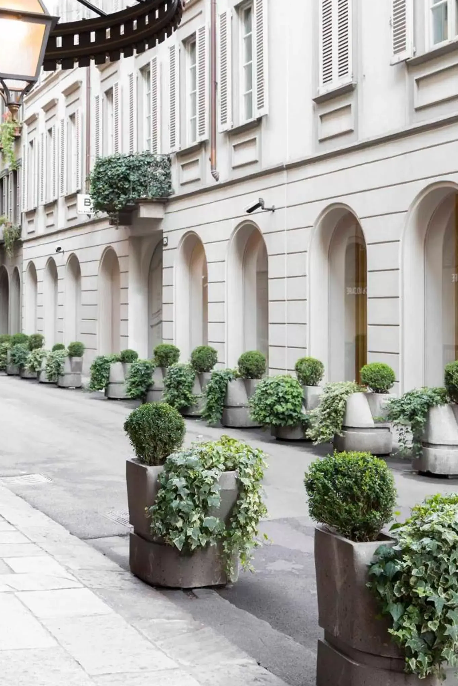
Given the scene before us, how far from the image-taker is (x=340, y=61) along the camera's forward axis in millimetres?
17182

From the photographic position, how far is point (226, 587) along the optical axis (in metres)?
6.81

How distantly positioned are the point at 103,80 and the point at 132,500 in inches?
959

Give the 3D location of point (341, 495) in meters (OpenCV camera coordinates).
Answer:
(0.52, 0.70, 4.51)

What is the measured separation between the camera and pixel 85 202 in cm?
2694

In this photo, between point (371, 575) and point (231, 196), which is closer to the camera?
point (371, 575)

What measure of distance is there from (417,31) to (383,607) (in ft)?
41.8

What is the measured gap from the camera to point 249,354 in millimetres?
17018

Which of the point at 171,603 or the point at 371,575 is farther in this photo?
the point at 171,603

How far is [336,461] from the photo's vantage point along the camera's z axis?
4661mm

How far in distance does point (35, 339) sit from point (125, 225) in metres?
7.52

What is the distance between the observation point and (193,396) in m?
19.0

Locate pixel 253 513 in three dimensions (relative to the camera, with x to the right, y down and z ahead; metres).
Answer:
(0.16, 1.13, 6.49)

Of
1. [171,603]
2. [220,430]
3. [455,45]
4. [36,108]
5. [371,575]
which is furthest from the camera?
[36,108]

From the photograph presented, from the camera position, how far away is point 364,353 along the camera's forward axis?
1768cm

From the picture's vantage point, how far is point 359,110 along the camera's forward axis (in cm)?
1666

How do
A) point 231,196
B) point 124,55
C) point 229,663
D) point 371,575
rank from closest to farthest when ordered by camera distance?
point 371,575 < point 229,663 < point 124,55 < point 231,196

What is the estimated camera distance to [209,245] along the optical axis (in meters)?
22.5

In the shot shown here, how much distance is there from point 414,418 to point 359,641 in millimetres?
7615

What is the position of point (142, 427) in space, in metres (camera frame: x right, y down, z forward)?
(-0.61, 0.59, 6.85)

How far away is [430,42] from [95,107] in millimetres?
16970

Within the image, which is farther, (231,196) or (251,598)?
(231,196)

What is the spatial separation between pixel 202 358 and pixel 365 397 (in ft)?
20.5
